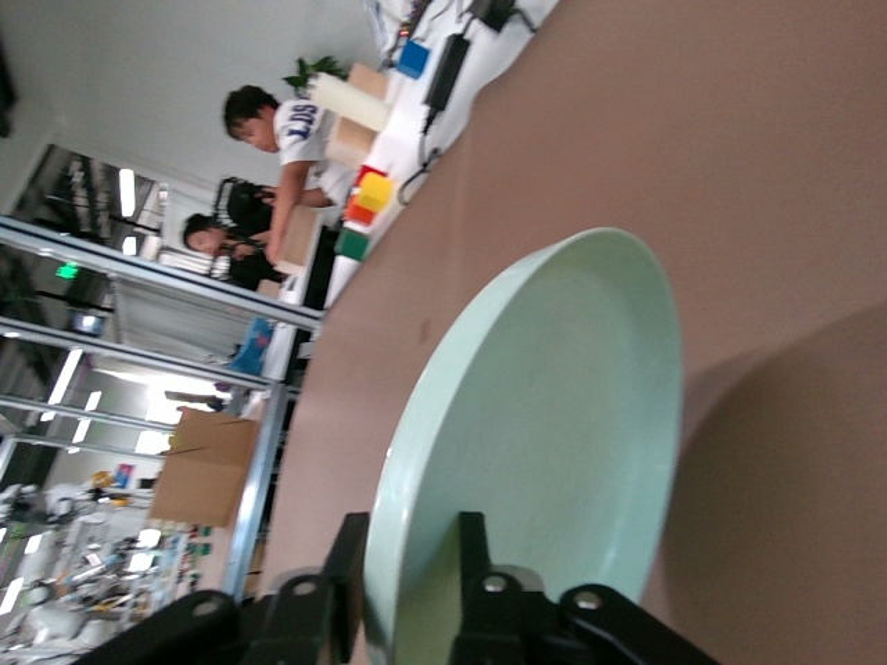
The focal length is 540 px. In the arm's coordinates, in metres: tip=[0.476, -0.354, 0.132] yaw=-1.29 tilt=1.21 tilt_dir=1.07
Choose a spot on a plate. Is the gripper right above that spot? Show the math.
Plate: pixel (541, 423)
Spot straight below the gripper: (523, 555)
Gap right in the picture ≈ 0.022 m
Gap up in the picture ≈ 0.039 m
Picture right, in the arm's axes = (cos(yaw), sin(yaw)) = (cos(-1.29), sin(-1.29)) = (0.277, -0.961)
Picture up, in the arm's axes = (-sin(yaw), cos(yaw)) = (0.961, 0.277)
Move = gap right · picture right + gap up · picture up = 0.022 · (0.277, -0.961) + 0.039 · (0.961, 0.277) = (0.044, -0.010) m
Goal = tip + move = (0.476, -0.354) + (0.044, -0.010) = (0.520, -0.364) m
Length of the move = √(0.044² + (-0.010)²) = 0.045 m
Lined up (within 0.02 m)? 0.045 ≥ 0.02, so no
